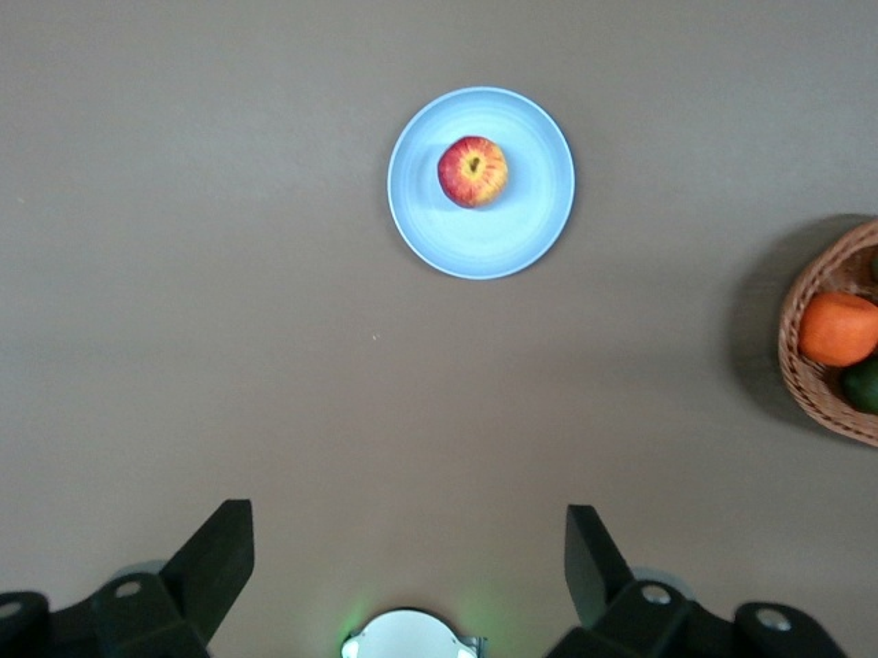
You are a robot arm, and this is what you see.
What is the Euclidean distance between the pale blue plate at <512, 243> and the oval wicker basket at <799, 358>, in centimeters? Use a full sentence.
The pale blue plate at <512, 243> and the oval wicker basket at <799, 358> are 32.9cm apart.
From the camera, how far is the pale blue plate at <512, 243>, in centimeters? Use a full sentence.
The pale blue plate at <512, 243> appears at a camera distance of 59.2cm.
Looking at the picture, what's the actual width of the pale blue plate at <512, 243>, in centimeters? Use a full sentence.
For the pale blue plate at <512, 243>, the width is 20.1cm.
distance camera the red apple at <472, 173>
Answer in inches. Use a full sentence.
Looking through the camera, the red apple at <472, 173> is about 20.7in away.
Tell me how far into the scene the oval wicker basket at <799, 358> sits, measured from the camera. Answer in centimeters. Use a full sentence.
The range from the camera to the oval wicker basket at <799, 358> is 56.1cm.
